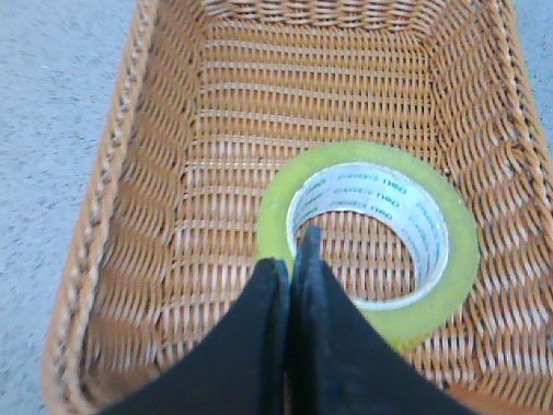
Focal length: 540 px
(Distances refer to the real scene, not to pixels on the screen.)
[INFO] pixel (537, 4) to pixel (94, 243) straight line: 0.42 m
[INFO] pixel (521, 402) to pixel (149, 410) straight line: 0.24 m
[INFO] pixel (182, 373) to pixel (502, 267) straight line: 0.26 m
[INFO] shallower of pixel (521, 402) and pixel (182, 373): Pixel (182, 373)
